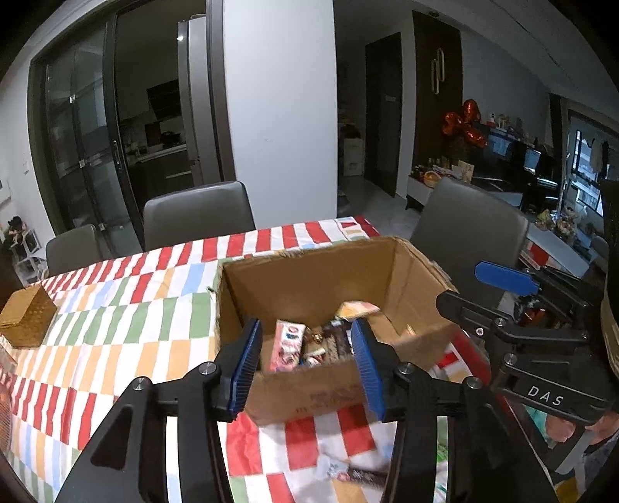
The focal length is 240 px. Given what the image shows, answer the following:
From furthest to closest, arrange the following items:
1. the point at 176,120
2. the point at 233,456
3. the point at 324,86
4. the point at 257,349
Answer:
the point at 176,120
the point at 324,86
the point at 233,456
the point at 257,349

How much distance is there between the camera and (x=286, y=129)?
1.153m

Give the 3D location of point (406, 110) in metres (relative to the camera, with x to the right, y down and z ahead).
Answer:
(1.072, -1.647, 2.008)

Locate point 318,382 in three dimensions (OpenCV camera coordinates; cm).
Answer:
(0.9, 9.7, 17.7)

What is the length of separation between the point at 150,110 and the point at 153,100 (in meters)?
0.186

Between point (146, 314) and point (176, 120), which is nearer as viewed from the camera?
point (146, 314)

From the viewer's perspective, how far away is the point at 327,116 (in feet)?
3.769

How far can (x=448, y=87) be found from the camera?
64.12 inches

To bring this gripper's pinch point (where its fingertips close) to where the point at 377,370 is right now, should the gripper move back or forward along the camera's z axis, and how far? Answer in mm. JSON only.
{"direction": "back", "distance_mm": 49}

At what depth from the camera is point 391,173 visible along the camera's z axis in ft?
8.880

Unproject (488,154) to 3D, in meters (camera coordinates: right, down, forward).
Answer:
(2.209, -1.319, 2.045)

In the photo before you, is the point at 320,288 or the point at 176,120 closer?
the point at 320,288

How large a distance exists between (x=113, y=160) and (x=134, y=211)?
0.394 metres

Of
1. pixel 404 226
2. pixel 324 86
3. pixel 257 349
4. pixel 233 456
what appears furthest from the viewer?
pixel 404 226

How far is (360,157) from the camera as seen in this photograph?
3274 millimetres

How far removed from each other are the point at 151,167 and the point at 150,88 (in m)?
1.248

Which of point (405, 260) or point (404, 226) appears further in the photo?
point (404, 226)

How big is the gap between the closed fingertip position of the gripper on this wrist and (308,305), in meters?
0.201

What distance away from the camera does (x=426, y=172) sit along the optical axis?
6.534 feet

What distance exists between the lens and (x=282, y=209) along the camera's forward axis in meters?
1.436

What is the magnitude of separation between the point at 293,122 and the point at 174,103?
2676 millimetres

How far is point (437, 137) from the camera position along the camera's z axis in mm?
2008

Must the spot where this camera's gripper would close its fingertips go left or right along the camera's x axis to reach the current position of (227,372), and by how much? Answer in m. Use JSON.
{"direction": "left", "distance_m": 0.030}

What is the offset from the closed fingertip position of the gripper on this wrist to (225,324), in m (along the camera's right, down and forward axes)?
(-0.078, 0.024, 0.085)

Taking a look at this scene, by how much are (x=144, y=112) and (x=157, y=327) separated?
12.239 feet

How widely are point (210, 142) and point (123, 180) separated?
63.8 cm

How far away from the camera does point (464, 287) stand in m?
0.644
